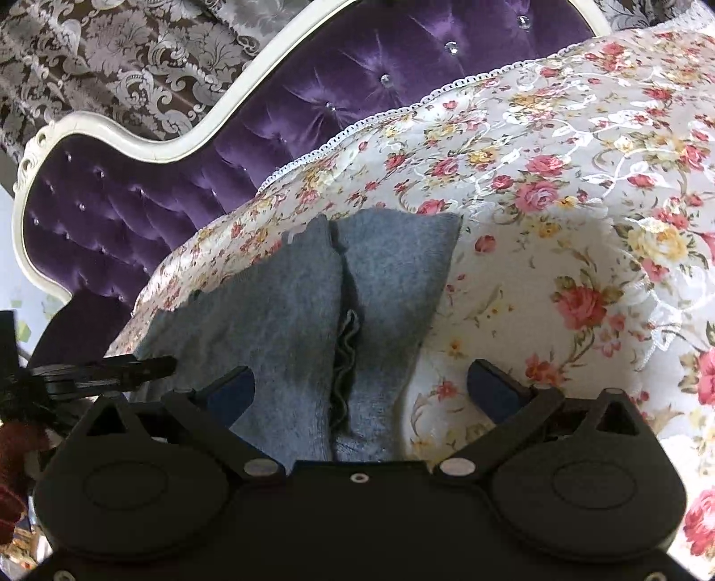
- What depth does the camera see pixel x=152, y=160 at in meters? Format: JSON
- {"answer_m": 0.531}
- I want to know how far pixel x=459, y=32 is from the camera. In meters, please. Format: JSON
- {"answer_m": 0.283}
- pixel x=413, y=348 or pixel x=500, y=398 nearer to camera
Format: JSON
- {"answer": "pixel x=500, y=398"}
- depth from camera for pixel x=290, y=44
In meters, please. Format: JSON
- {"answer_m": 0.348}
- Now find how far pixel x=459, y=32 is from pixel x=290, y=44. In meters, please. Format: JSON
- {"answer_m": 0.220}
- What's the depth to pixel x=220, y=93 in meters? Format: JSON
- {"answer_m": 0.478}
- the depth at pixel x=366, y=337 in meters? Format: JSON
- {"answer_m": 0.163}
